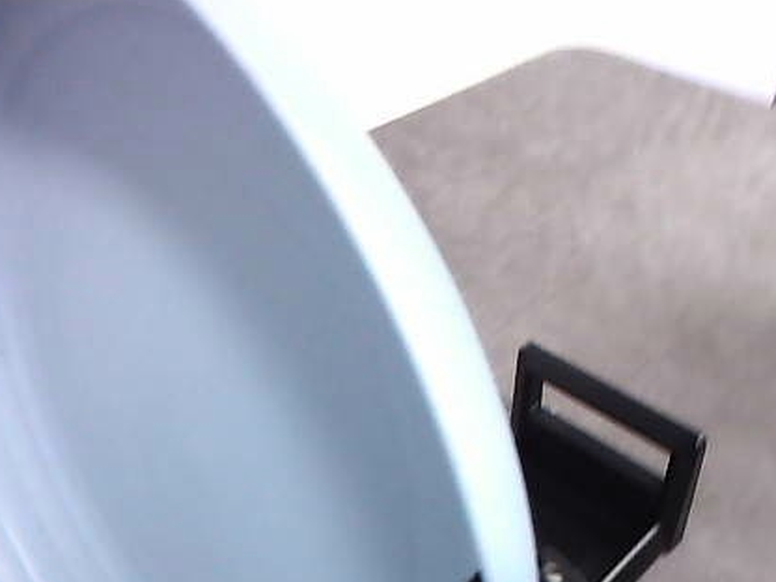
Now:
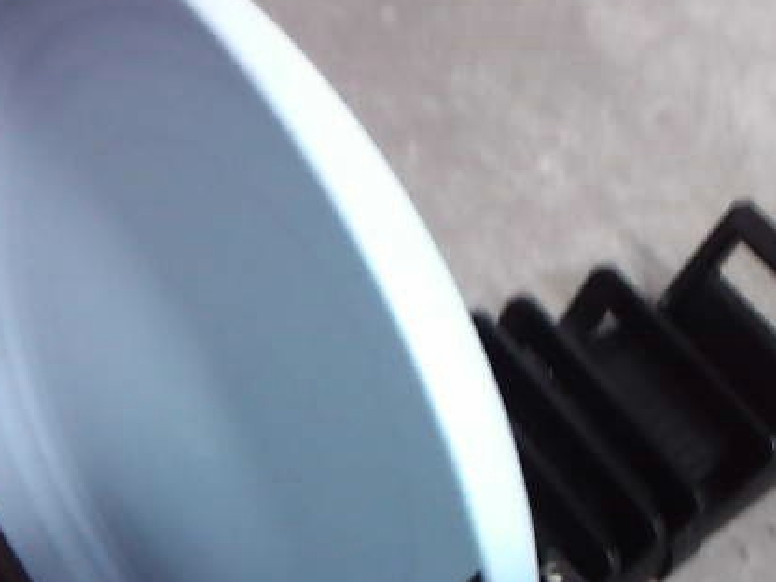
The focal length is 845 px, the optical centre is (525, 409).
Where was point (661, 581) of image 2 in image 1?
out of view
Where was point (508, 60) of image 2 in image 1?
hidden
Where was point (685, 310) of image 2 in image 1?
[526, 447]
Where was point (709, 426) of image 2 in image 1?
hidden
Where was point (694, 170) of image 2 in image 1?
[542, 303]
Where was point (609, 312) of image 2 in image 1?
hidden
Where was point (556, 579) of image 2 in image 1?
on the gripper
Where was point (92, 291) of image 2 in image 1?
out of view
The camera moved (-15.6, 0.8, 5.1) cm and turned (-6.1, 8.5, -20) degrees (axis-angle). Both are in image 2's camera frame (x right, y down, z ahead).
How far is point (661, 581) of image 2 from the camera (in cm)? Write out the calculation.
Same point in image 1: out of view, so can't triangulate
Estimated depth ≈ 35.9 cm
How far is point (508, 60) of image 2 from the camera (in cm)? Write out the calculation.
Same point in image 1: hidden, so can't triangulate
Estimated depth ≈ 57.3 cm
